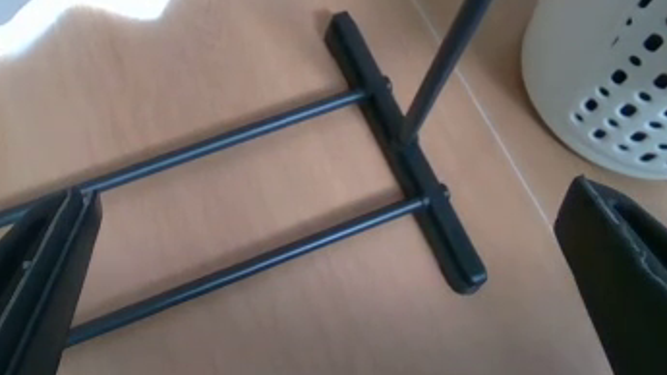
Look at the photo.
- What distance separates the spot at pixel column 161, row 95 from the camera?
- Roughly 32.9 in.
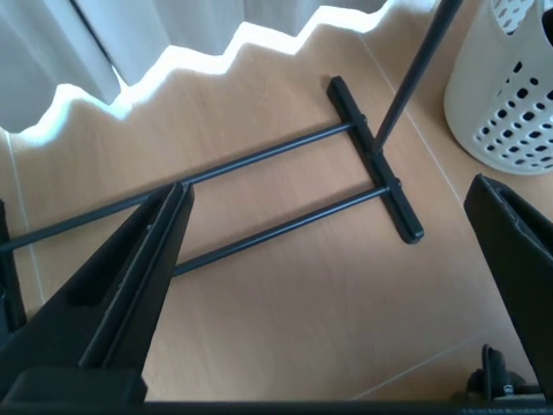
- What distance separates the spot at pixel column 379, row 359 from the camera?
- Roughly 27.0 in.
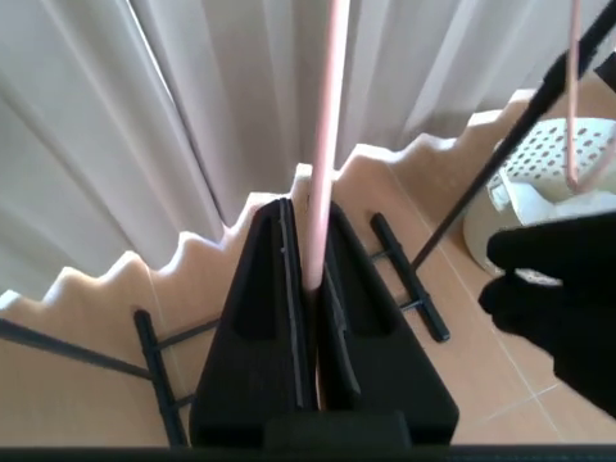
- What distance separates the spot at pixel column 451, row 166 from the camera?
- Roughly 56.2 in.
